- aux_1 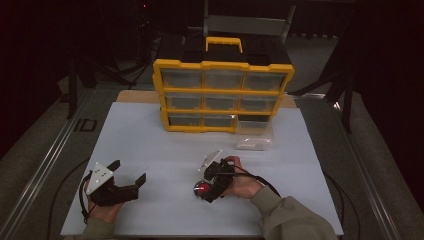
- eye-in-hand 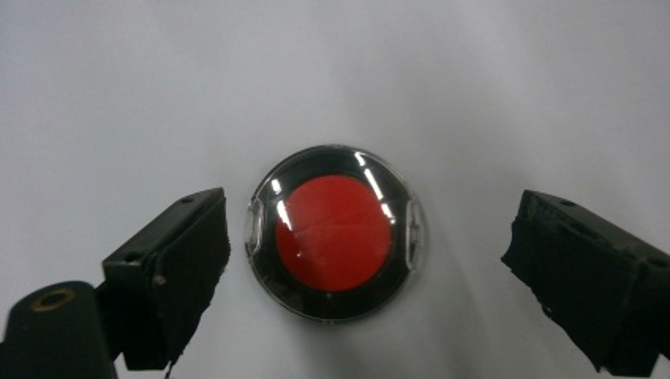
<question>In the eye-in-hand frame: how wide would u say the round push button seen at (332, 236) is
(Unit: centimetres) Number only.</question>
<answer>6</answer>
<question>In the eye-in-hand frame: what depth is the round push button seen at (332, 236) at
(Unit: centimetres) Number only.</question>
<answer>12</answer>
